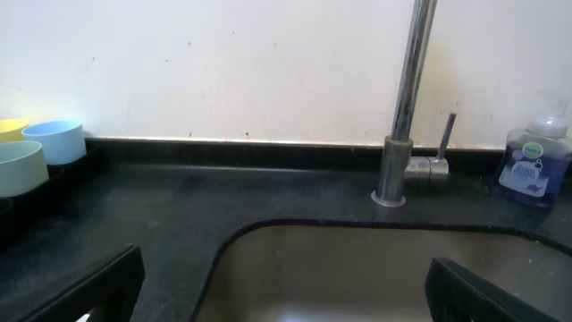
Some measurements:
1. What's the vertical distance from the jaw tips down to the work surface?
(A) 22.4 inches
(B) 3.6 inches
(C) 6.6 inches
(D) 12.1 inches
C
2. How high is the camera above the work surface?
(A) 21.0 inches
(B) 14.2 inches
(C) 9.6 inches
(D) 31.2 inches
C
